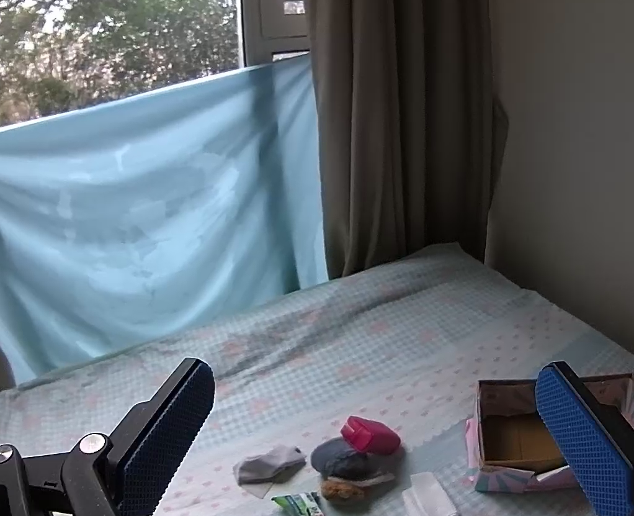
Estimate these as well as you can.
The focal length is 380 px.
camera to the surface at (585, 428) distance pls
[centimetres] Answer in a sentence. The surface at (585, 428) appears at a camera distance of 7.2 cm.
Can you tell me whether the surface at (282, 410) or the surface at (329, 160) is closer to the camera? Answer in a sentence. Of the surface at (282, 410) and the surface at (329, 160), nearest the camera position is the surface at (282, 410).
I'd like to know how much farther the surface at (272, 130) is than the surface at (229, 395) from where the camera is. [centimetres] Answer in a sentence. The extra depth of the surface at (272, 130) over the surface at (229, 395) is 31.7 cm.
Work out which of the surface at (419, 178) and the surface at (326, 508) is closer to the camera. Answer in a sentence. Of the surface at (419, 178) and the surface at (326, 508), nearest the camera position is the surface at (326, 508).
